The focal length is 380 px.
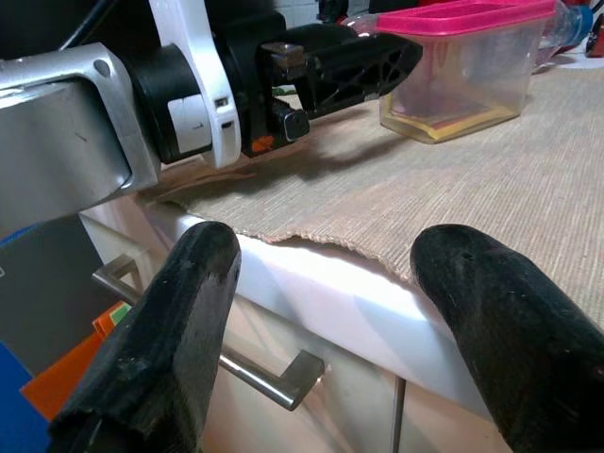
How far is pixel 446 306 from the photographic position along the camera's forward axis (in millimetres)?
90

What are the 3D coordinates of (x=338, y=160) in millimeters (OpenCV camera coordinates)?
(20, -37, 225)

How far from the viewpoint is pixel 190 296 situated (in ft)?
0.221

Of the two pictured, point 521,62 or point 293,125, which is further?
point 521,62

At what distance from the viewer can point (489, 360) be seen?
0.244ft

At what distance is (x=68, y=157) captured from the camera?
0.140 m

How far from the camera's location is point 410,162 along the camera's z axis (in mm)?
212

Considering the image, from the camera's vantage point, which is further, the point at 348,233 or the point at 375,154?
the point at 375,154

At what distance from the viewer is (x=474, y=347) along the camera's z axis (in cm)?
8.0

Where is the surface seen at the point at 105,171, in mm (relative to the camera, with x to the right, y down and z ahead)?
(-81, -21, 152)

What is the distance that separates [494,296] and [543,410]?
1.9 cm

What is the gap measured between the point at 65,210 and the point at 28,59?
5.6 cm

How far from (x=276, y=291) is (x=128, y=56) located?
0.119m

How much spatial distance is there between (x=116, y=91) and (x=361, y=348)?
0.140 metres

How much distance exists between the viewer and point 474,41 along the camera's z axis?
0.203 metres

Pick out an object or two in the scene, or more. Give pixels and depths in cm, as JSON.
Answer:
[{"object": "white desk", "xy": [311, 301], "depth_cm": 16.0}, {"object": "pink lid", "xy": [444, 23], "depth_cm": 19.6}, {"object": "beige woven mat", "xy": [444, 190], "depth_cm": 18.2}]

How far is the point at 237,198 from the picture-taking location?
0.201 m

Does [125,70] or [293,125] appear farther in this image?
[293,125]
